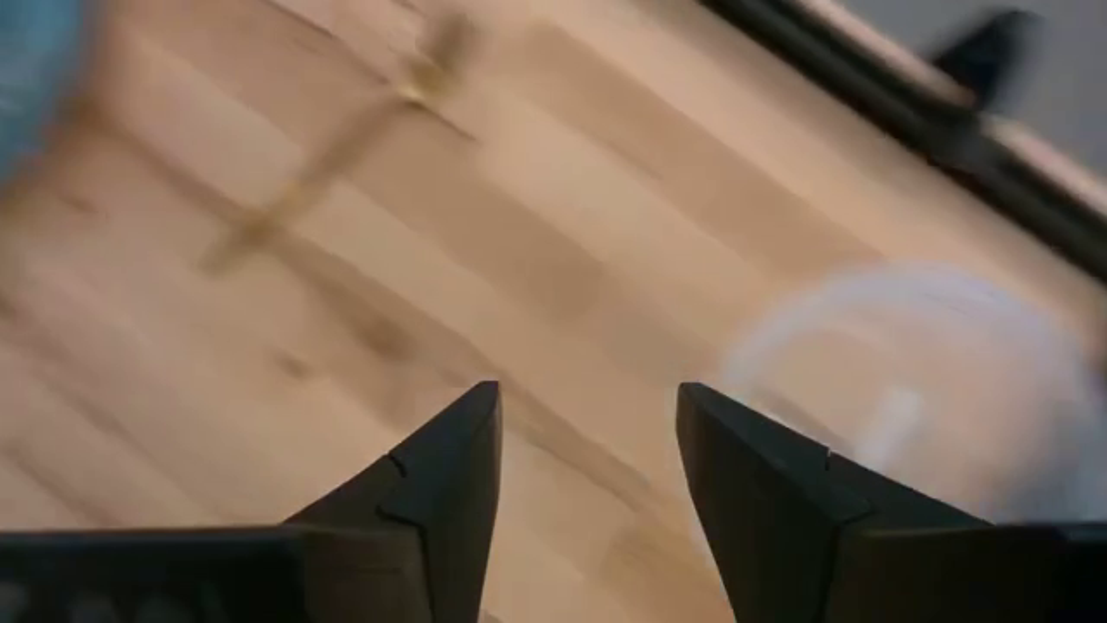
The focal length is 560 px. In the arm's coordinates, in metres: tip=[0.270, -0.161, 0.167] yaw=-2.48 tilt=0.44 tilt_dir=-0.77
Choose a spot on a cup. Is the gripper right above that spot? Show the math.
Cup: pixel (900, 374)
Spot straight below the gripper: (593, 376)
Gap right in the picture ≈ 0.156 m
Gap up in the picture ≈ 0.002 m
Picture right, in the arm's axes = (cos(yaw), sin(yaw)) = (cos(-2.48), sin(-2.48)) = (-0.789, -0.614)
Picture up, in the arm's axes = (-sin(yaw), cos(yaw)) = (0.614, -0.789)
Move = gap right · picture right + gap up · picture up = 0.156 · (-0.789, -0.614) + 0.002 · (0.614, -0.789) = (-0.122, -0.097) m
New position = tip + move = (0.270, -0.161) + (-0.122, -0.097) = (0.148, -0.258) m
Distance to move = √((-0.122)² + (-0.097)²) = 0.156 m
Lined up (within 0.02 m)? 0.156 ≥ 0.02, so no
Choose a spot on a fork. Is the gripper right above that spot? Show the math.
Fork: pixel (336, 147)
Spot straight below the gripper: (593, 376)
Gap right in the picture ≈ -0.132 m
Gap up in the picture ≈ 0.117 m
Picture right, in the arm's axes = (cos(yaw), sin(yaw)) = (cos(-2.48), sin(-2.48)) = (-0.789, -0.614)
Picture up, in the arm's axes = (-sin(yaw), cos(yaw)) = (0.614, -0.789)
Move = gap right · picture right + gap up · picture up = -0.132 · (-0.789, -0.614) + 0.117 · (0.614, -0.789) = (0.176, -0.011) m
New position = tip + move = (0.270, -0.161) + (0.176, -0.011) = (0.446, -0.172) m
Distance to move = √(0.176² + (-0.011)²) = 0.176 m
Lined up (within 0.02 m)? 0.176 ≥ 0.02, so no
